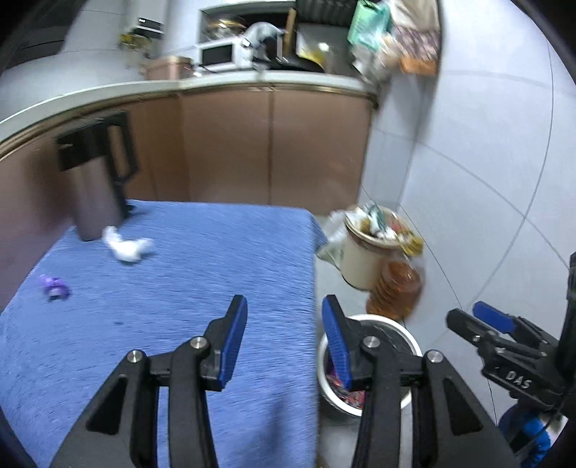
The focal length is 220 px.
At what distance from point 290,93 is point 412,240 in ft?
2.490

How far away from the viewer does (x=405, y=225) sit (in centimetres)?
78.4

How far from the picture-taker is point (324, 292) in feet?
2.866

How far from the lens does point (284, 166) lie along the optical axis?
3.330 ft

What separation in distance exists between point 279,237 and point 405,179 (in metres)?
0.729

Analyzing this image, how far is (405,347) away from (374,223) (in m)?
0.489

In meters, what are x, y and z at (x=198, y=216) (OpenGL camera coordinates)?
(-0.173, 0.050, -0.420)

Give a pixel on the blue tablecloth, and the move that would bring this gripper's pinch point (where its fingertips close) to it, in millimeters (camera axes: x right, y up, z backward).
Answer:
(202,274), offset (-117, -12, -166)

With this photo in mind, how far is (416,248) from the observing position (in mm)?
580

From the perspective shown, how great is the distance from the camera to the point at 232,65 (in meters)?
1.069

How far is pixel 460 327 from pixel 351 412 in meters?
0.299

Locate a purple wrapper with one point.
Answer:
[54, 286]

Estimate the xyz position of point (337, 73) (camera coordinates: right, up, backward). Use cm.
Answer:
(33.0, 105.2, -105.6)

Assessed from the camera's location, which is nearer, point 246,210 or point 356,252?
point 246,210

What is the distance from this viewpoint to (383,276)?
0.675 meters

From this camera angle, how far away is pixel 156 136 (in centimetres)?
72.3

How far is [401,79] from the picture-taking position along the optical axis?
1.834 ft

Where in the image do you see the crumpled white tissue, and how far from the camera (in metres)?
(126,247), 0.287 metres

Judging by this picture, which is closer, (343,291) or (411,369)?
(411,369)

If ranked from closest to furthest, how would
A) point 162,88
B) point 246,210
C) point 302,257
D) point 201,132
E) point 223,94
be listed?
1. point 302,257
2. point 246,210
3. point 162,88
4. point 223,94
5. point 201,132
